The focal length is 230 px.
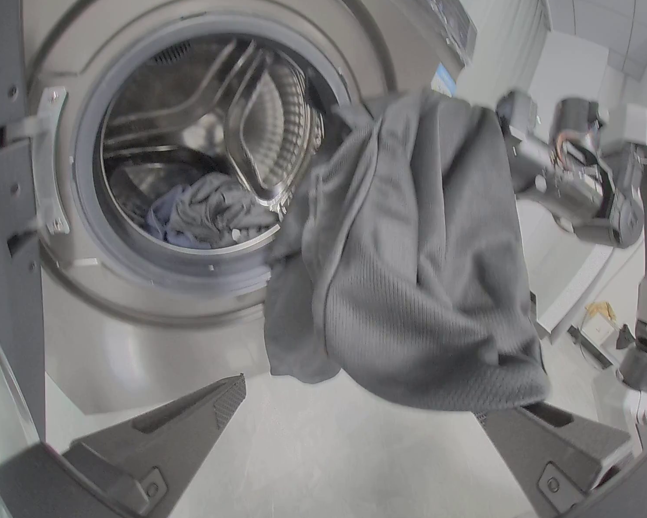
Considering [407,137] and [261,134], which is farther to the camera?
[261,134]

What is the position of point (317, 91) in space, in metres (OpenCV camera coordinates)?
(-0.011, -0.204, 0.241)

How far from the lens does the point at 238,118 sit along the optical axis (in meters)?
0.42

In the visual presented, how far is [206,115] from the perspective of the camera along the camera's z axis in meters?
0.38

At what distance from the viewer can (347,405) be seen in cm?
51.5

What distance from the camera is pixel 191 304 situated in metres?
0.29

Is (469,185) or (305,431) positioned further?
(305,431)

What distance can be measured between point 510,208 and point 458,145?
0.194ft

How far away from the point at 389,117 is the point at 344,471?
23.44 inches

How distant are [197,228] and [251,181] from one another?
8.87 inches

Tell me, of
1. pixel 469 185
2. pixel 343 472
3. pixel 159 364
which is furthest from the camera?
pixel 343 472

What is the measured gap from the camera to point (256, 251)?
0.37m

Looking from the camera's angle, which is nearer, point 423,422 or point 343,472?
point 343,472

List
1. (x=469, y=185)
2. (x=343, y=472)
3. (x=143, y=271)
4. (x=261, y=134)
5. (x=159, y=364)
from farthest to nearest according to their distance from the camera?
(x=261, y=134)
(x=343, y=472)
(x=159, y=364)
(x=143, y=271)
(x=469, y=185)

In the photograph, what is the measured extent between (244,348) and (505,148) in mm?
465

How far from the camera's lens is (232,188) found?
1.342 ft

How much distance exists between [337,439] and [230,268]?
44.0 cm

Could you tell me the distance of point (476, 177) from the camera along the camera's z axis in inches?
4.90

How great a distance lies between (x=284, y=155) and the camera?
1.855 ft

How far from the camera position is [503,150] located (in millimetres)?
121

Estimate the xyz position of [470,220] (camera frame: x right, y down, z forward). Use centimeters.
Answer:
(9.1, -2.4, 12.3)

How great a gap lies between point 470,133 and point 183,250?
37.5cm

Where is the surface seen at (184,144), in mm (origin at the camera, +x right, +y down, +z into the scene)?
(-285, -228, 396)
